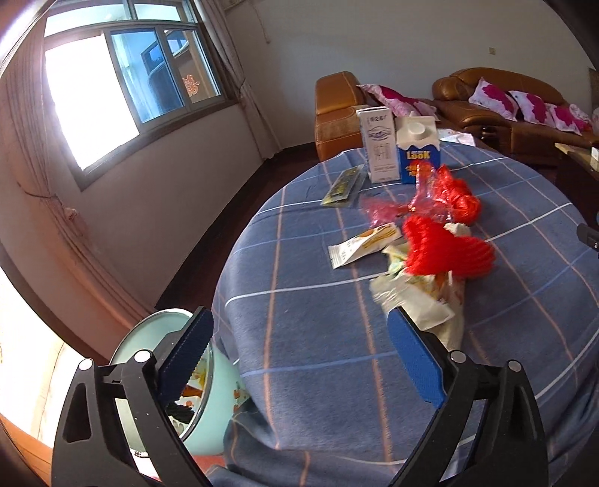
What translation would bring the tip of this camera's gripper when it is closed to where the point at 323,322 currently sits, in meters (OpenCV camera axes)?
(0.022, 0.036, 0.074)

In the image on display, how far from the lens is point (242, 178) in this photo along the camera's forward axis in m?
2.076

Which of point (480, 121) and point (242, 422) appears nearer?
point (242, 422)

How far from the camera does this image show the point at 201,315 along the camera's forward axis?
0.094 m

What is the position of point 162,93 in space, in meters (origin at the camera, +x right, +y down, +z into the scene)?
(-1.018, -1.129, 1.207)

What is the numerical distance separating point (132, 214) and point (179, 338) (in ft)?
4.210

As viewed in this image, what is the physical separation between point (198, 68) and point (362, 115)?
2.212 metres

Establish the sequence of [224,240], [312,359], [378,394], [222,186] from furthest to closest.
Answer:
[222,186], [224,240], [312,359], [378,394]

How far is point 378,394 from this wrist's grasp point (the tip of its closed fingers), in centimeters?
9.3

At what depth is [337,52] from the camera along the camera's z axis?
1746 millimetres

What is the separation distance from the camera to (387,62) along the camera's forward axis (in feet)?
5.573

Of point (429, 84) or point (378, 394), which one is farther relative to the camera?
point (429, 84)

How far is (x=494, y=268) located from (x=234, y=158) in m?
2.119

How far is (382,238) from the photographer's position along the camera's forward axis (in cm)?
24.6

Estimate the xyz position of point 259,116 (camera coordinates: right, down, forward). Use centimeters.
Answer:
(-43.2, -137.7, 215.2)

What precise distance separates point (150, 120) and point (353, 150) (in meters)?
1.414

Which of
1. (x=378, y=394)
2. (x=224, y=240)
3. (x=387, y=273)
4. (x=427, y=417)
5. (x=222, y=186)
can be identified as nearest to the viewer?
(x=427, y=417)

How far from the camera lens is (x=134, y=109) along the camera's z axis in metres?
0.984

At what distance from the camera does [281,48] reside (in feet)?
5.873

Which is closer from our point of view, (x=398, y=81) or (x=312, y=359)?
(x=312, y=359)

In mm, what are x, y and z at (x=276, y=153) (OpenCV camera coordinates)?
(-265, -1068, 2495)

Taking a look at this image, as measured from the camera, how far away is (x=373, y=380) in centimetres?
14.7

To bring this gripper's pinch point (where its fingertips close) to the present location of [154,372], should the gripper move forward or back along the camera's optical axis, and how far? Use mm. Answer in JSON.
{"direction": "back", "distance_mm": 71}

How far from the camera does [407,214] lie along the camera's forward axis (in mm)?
261

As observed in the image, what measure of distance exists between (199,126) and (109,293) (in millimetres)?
1380

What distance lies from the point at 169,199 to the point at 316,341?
1.413 m

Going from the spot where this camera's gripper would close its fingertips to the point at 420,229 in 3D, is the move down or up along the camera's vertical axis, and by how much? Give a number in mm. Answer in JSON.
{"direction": "up", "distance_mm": 47}
